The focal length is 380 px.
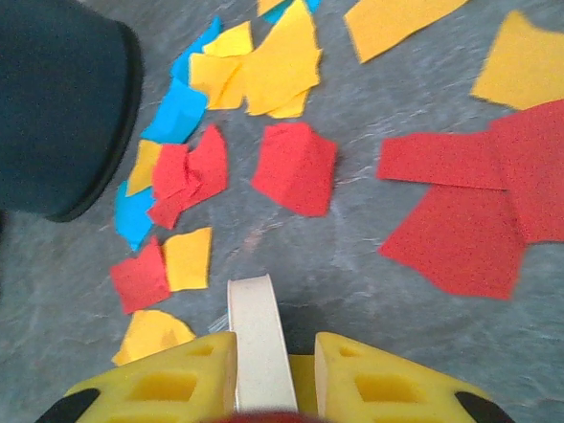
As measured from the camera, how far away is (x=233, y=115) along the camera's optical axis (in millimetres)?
272

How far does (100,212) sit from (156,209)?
9.0 cm

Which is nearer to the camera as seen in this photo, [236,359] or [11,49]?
[236,359]

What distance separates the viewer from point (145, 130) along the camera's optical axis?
0.334m

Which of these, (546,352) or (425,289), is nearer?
(546,352)

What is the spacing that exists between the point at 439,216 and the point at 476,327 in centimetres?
5.1

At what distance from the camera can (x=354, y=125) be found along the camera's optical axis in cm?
21.3

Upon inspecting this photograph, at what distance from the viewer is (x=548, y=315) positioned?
14.8 cm

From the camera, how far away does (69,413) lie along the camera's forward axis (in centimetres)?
5.7

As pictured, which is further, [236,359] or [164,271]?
[164,271]

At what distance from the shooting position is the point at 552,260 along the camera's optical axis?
150 mm

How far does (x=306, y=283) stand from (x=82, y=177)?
0.247 metres

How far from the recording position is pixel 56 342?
0.359m

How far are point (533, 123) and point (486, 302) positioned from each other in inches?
3.13

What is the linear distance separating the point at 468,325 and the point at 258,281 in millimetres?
95

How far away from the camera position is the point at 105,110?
32.8 centimetres

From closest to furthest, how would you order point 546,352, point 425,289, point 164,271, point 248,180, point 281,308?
point 546,352 < point 425,289 < point 281,308 < point 248,180 < point 164,271

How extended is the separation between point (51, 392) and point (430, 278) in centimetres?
36.2

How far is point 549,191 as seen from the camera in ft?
0.503

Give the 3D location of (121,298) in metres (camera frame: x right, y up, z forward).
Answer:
(-0.135, -0.072, 0.310)

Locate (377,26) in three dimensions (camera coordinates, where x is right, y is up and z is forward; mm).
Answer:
(55, 107, 215)

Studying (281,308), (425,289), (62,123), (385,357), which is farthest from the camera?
(62,123)

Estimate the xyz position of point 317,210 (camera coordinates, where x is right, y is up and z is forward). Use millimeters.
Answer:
(20, 1, 216)
